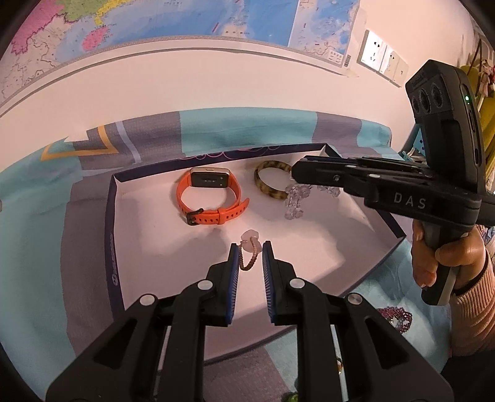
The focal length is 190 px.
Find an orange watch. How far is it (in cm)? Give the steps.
Position in the image: (212, 177)
Opposite edges: (180, 210), (237, 180)
Apparent size = √((237 − 180)² + (210 − 180)²) = 64 px
True size ≈ 6.5 cm
Distance = focal length × true size ÷ apparent size = 190 × 6.5 ÷ 64 = 19.3 cm
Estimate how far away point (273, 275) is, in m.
0.085
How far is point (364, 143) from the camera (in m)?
0.442
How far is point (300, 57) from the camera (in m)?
0.242
